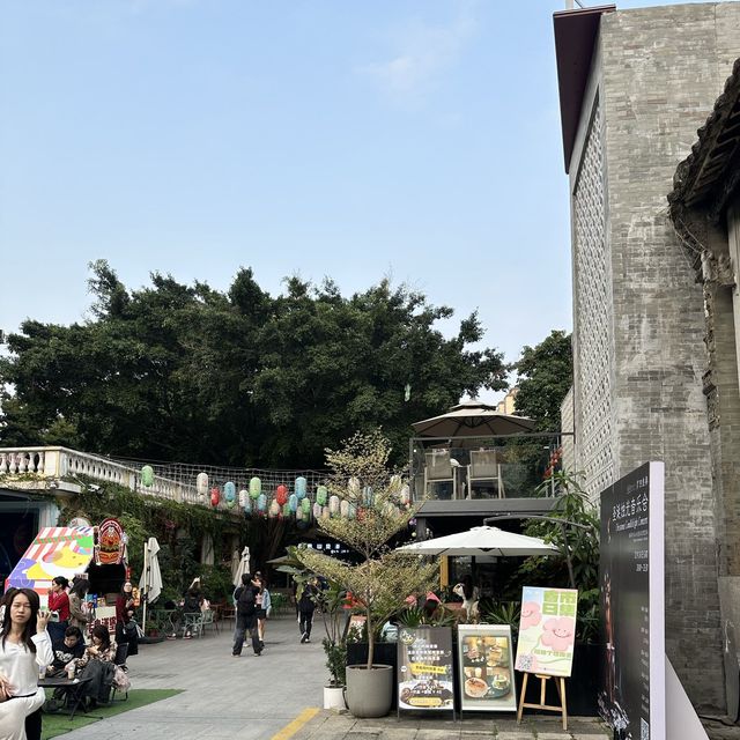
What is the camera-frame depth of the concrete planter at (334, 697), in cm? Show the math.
Opposite edges: (334, 686), (334, 711)
True size across the line of sight ≈ 28.1 cm
Size in the image = 711 - 686 = 25 px
Focal length ≈ 840 px
Distance from the camera = focal length × true size / size in the image = 840 × 28.1 / 25 = 944.2 cm
